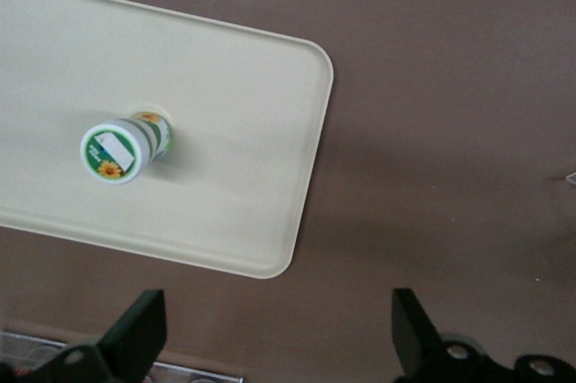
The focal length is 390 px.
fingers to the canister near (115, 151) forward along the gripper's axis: 180 mm.
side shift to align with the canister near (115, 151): Left 153 mm.
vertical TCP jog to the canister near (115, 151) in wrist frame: Up 37 mm.
